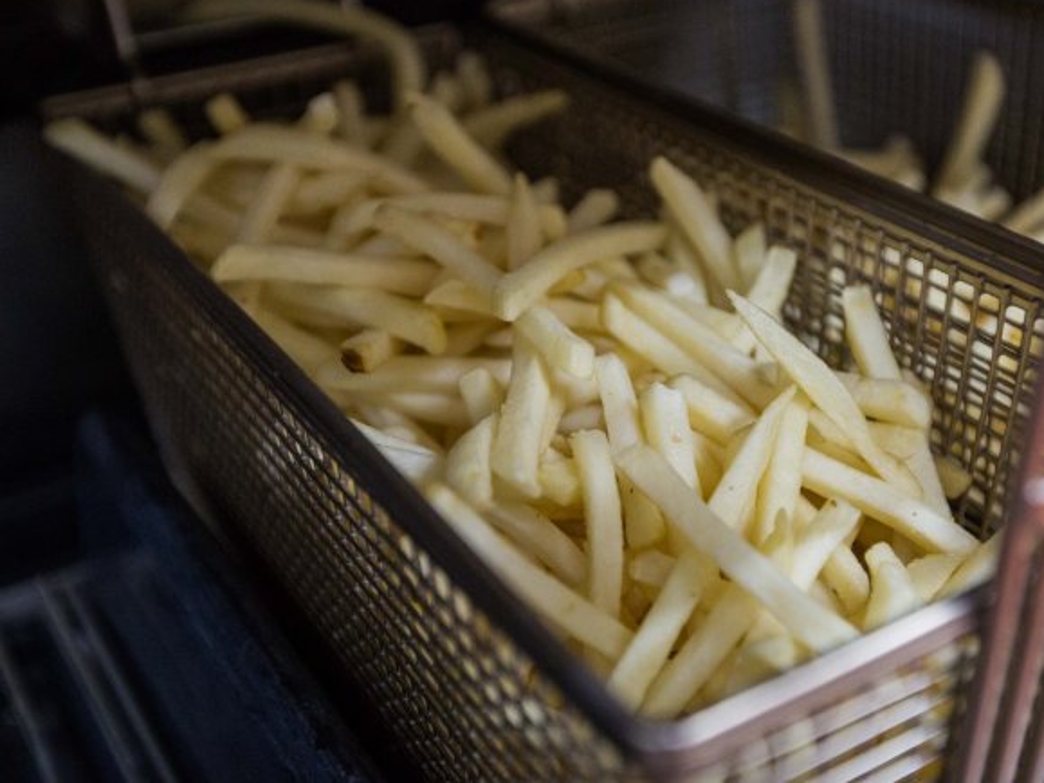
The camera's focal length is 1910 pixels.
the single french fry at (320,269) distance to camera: 55 centimeters
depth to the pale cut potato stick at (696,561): 45 centimeters
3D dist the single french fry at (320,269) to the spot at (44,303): 17 centimeters
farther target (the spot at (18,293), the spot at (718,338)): the spot at (18,293)
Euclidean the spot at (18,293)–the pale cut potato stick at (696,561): 32 centimeters
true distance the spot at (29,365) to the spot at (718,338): 28 centimeters
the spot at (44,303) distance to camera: 66 centimeters
